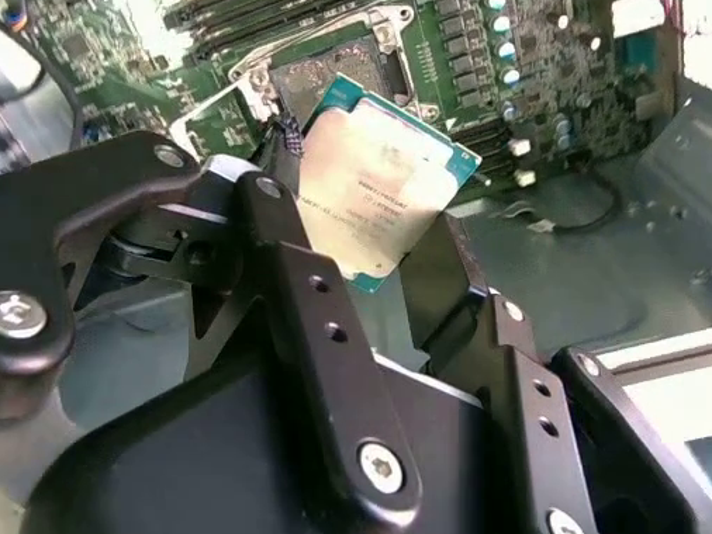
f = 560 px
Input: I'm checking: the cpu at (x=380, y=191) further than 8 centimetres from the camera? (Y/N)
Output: Y
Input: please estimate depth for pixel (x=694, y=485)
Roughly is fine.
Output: 10 centimetres
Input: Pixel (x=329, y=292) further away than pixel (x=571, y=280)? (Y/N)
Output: N
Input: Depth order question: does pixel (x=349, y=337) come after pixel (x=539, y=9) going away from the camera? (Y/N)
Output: N
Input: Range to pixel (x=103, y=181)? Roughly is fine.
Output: 9 centimetres
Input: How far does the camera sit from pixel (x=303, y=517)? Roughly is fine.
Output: 6 centimetres
